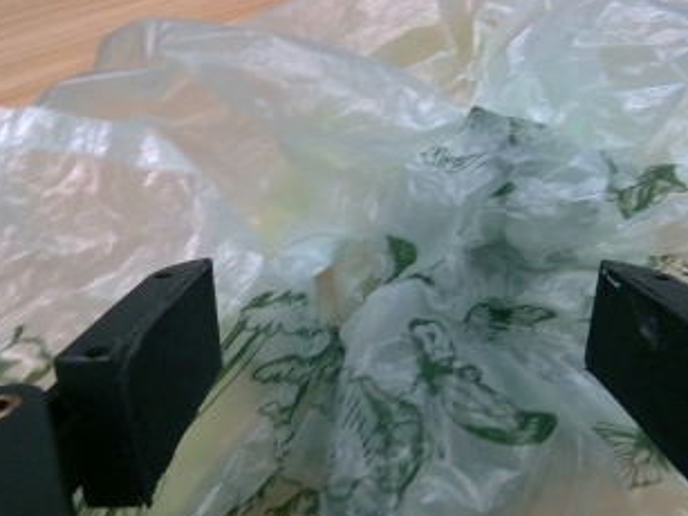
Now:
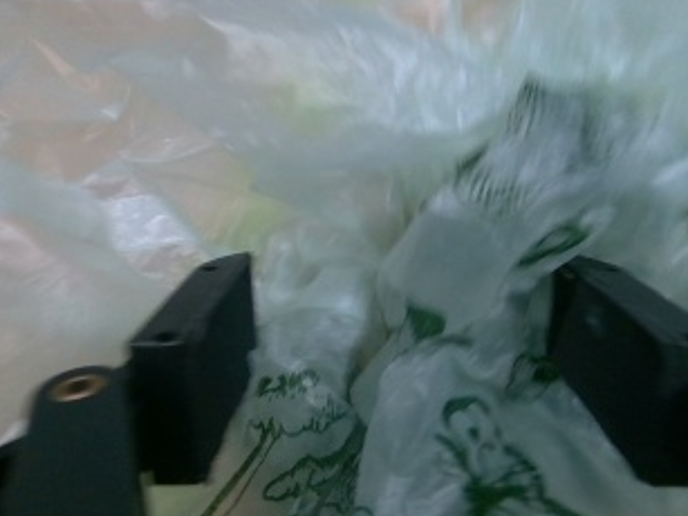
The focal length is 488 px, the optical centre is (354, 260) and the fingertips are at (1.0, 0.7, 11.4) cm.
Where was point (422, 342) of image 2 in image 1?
[399, 275]
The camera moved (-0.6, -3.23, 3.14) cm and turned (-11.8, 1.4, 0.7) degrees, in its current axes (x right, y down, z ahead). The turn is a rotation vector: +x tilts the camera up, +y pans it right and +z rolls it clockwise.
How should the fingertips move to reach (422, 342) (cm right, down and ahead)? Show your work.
In image 1: (399, 275)
Lens distortion: small
Corrected for the turn = (399, 275) rotated by (11.8, -1.4, -0.7) degrees = (387, 173)
Parallax in y = 173 - 342 = -169 px
Pixels from centre = 173 - 260 = -87 px
Depth = (focal length × move down - pixels from centre × move ahead) / parallax = (488 × (-3.23) - (-87) × 3.14) / (-169) = (-1576.24 - (-273.18)) / (-169) = -1303.06 / (-169) = 7.7 cm
Right of the camera = (x - centre x) × depth / focal length = (422 - 354) × 7.7 / 488 = 1.1 cm
Down from the camera = (y - centre y) × depth / focal length = (342 - 260) × 7.7 / 488 = 1.3 cm
Offset = (right, down, depth) - fingertips = (1.1, 1.3, 7.7) - (1.0, 0.7, 11.4) = (0.1, 0.6, -3.7) cm
Between the fingers? maybe
